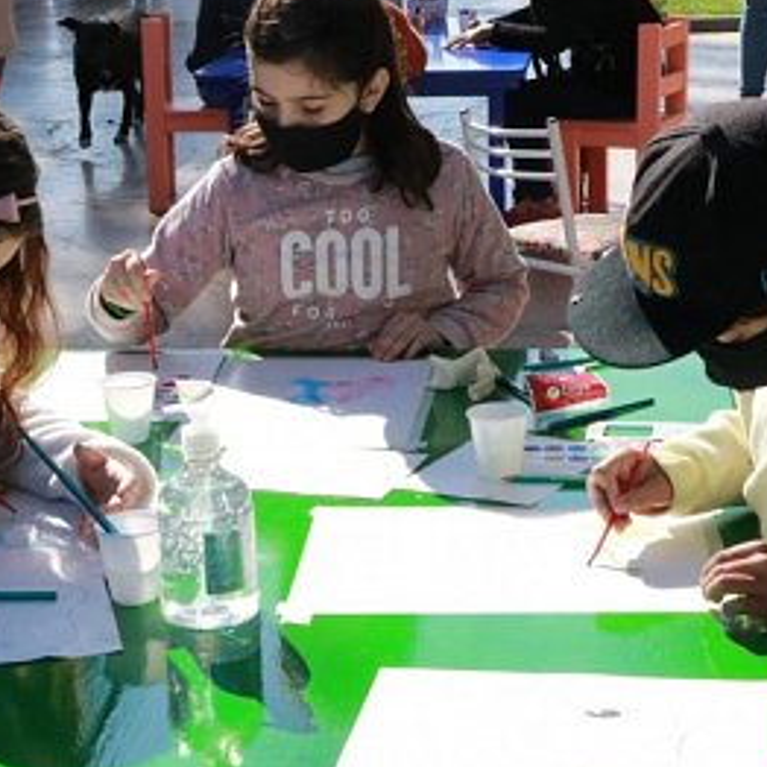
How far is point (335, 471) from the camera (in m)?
2.40
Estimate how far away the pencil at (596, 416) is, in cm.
258.4
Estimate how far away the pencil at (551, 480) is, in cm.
235.0
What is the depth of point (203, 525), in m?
1.94
